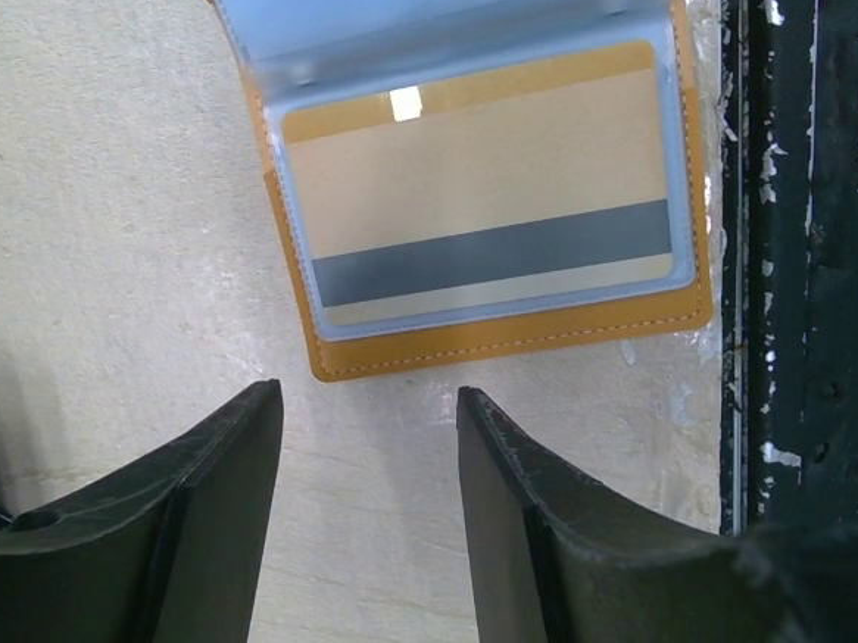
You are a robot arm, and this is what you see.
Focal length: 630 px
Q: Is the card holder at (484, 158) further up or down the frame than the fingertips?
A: Up
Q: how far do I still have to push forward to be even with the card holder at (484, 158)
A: 43 mm
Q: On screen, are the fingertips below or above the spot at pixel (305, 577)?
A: Above
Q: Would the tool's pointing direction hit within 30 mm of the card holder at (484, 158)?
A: No
